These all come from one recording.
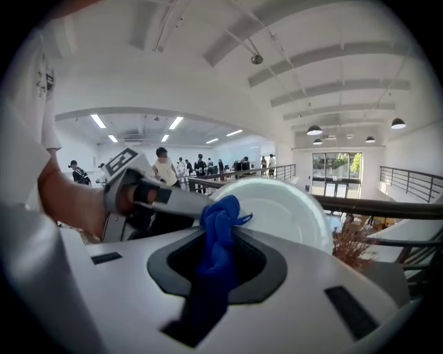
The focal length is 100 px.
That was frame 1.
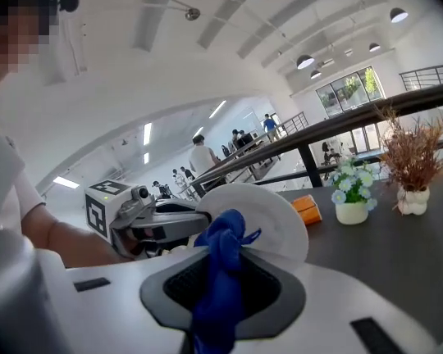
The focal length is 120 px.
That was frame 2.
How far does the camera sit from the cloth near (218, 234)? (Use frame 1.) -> I'd estimate 0.09 metres.
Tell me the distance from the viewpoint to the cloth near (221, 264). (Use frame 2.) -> Estimated at 0.08 metres.
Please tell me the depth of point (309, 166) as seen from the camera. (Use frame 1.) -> The depth is 5.22 metres.
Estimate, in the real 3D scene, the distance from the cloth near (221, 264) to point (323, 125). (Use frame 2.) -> My estimate is 0.65 metres.
